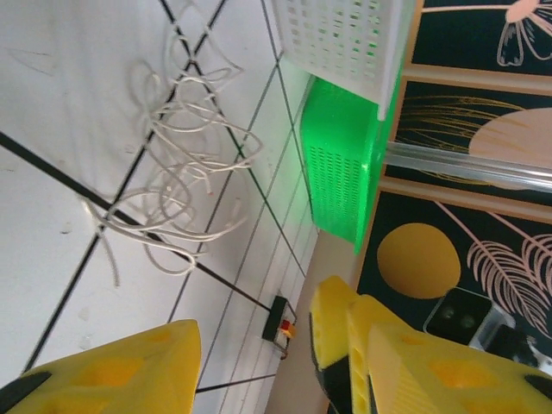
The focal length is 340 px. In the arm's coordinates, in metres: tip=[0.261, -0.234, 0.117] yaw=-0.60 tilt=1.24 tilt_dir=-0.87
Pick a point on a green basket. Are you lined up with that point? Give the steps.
Green basket: at (343, 137)
Where the gripper would land, going straight down: (2, 241)
Error right in the picture ≈ 0.320 m
Error up in the picture ≈ -0.114 m (measured parallel to the ground, though from here the point appears above the landing spot)
Picture right, in the arm's axes = (cos(yaw), sin(yaw)) = (cos(-0.60), sin(-0.60)) = (0.825, -0.565)
Picture up, in the arm's axes = (-sin(yaw), cos(yaw)) = (0.565, 0.825)
Move = error right * picture right + error up * picture up = 0.320 * (0.825, -0.565) + (-0.114) * (0.565, 0.825) = (0.200, -0.275) m
New position = tip + move = (0.261, -0.234) + (0.200, -0.275) = (0.461, -0.509) m
Distance to move = sqrt(0.200^2 + (-0.275)^2) = 0.340 m
Lined up (within 0.02 m)? 0.340 >= 0.02, so no
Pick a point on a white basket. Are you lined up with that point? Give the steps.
White basket: at (349, 42)
Where the gripper would land, going straight down: (2, 241)
Error right in the picture ≈ 0.238 m
Error up in the picture ≈ 0.012 m
Picture right, in the arm's axes = (cos(yaw), sin(yaw)) = (cos(-0.60), sin(-0.60)) = (0.825, -0.565)
Picture up, in the arm's axes = (-sin(yaw), cos(yaw)) = (0.565, 0.825)
Move = error right * picture right + error up * picture up = 0.238 * (0.825, -0.565) + 0.012 * (0.565, 0.825) = (0.203, -0.125) m
New position = tip + move = (0.261, -0.234) + (0.203, -0.125) = (0.464, -0.359) m
Distance to move = sqrt(0.203^2 + (-0.125)^2) = 0.238 m
Lined up (within 0.02 m)? 0.238 >= 0.02, so no
